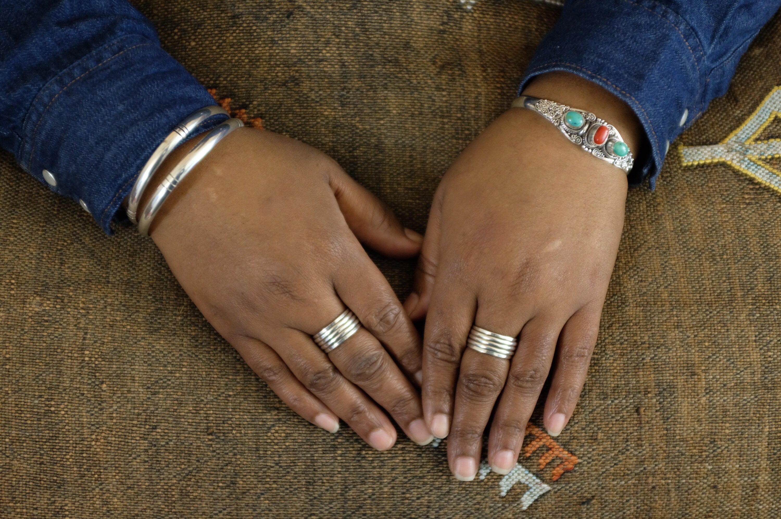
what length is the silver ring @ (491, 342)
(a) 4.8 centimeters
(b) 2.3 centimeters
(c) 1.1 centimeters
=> (b)
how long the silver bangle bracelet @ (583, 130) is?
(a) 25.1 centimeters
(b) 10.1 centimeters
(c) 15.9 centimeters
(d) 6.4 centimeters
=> (d)
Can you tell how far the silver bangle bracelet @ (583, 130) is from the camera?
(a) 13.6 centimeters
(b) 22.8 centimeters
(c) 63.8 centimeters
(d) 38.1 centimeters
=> (d)
